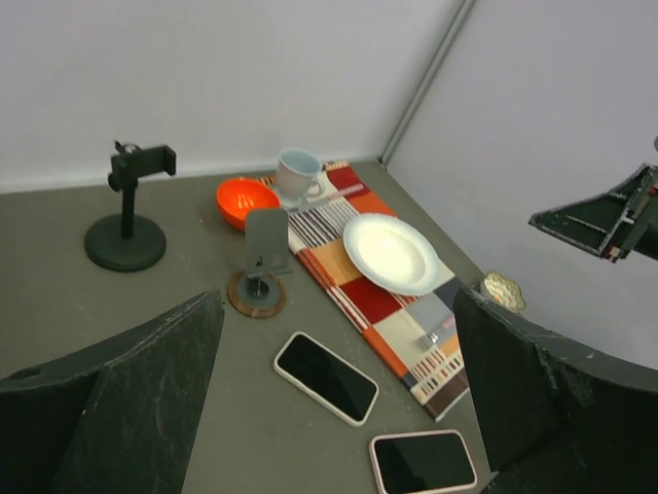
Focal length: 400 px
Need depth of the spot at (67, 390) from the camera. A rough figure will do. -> about 7 centimeters
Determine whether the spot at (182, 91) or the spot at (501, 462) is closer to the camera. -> the spot at (501, 462)
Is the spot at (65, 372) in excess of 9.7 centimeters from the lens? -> nope
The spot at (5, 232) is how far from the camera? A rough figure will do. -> about 56 centimeters
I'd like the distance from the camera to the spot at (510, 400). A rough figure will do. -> about 10 centimeters
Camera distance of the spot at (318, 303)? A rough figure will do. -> about 68 centimeters
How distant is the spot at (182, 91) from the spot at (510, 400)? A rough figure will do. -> about 72 centimeters
